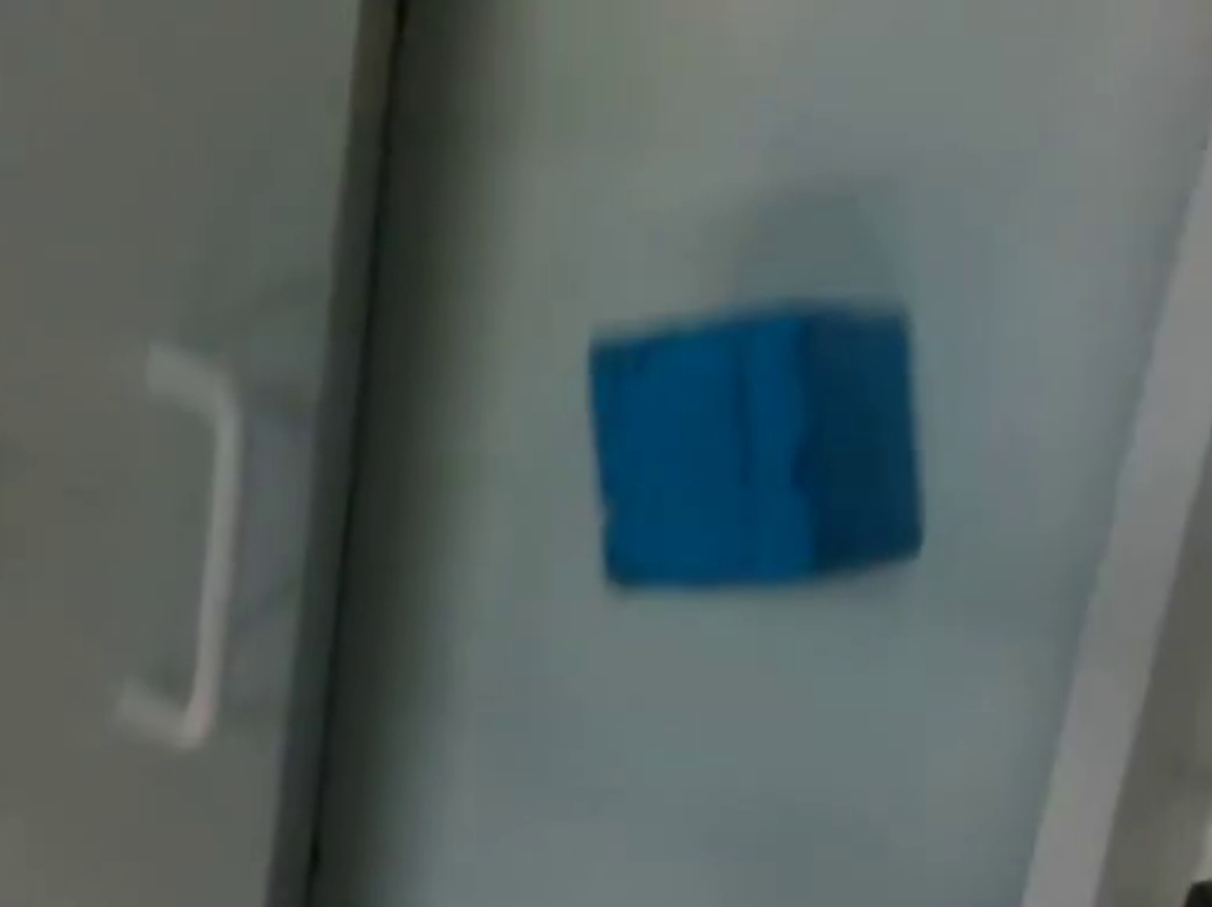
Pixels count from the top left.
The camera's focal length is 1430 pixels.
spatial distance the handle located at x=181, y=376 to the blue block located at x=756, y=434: 11.2 centimetres
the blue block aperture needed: 6.8 centimetres
